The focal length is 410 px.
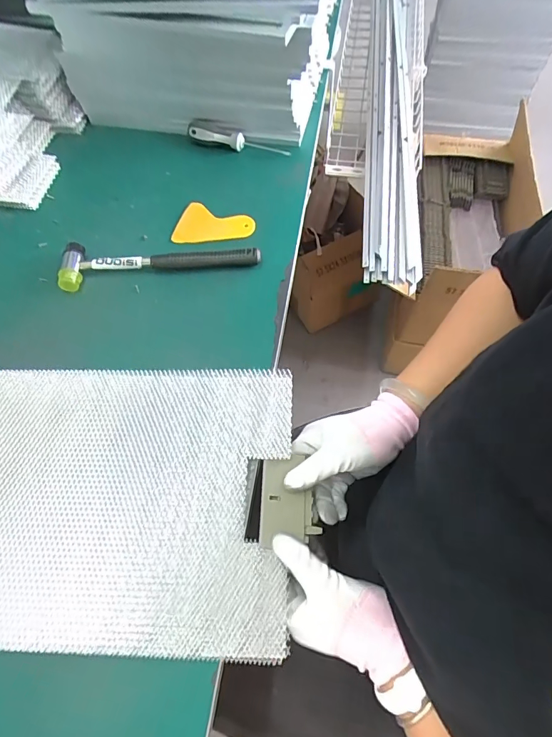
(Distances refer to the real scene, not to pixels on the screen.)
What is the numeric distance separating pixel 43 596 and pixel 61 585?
0.016 metres

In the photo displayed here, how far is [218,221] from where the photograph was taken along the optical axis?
21.24 inches

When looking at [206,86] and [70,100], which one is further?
[70,100]

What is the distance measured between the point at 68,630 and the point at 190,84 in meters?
0.632

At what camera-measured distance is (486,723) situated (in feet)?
0.730

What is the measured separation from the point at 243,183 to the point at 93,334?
29.8 centimetres

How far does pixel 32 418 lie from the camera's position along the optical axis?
16.73 inches

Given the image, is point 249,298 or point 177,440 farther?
point 249,298

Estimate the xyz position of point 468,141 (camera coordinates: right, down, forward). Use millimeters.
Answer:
(516, -608, 1106)

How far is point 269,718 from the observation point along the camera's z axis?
0.445m

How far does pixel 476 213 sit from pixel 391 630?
1080 millimetres

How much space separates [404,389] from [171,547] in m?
0.263

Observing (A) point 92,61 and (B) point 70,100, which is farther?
(B) point 70,100

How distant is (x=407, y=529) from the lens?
0.314m

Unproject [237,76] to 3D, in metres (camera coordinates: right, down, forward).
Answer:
(-0.048, -0.370, 0.522)

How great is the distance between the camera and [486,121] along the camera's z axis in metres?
1.407

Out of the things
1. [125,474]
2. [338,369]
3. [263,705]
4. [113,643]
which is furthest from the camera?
[338,369]

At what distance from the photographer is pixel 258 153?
1.953 feet

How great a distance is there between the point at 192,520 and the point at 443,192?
103.4 cm

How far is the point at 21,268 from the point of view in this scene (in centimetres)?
51.4

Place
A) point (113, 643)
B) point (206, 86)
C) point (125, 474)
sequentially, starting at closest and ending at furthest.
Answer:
point (113, 643) < point (125, 474) < point (206, 86)

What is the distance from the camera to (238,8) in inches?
17.75

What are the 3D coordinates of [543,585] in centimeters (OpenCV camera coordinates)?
(13.3, 10.7, 20.5)
